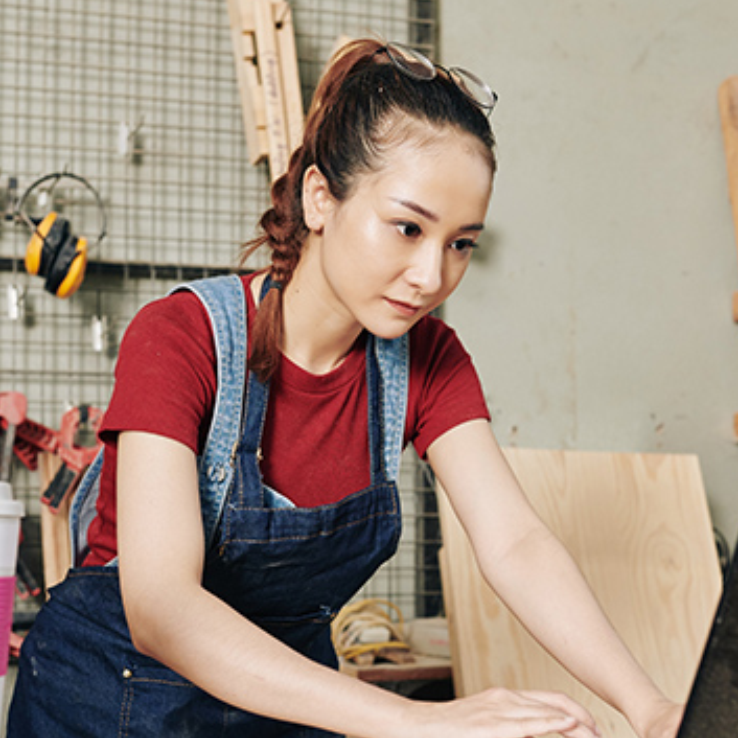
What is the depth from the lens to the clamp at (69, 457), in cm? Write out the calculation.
Edge pixels: (82, 404), (55, 511)
Physical span across the line of sight ≈ 26.5 cm
Span in the image = sqrt((82 - 55)^2 + (511 - 404)^2) = 110 px
Focal length ≈ 1230 px
Distance from the camera = focal length * physical span / span in the image = 1230 * 26.5 / 110 = 296.3 cm
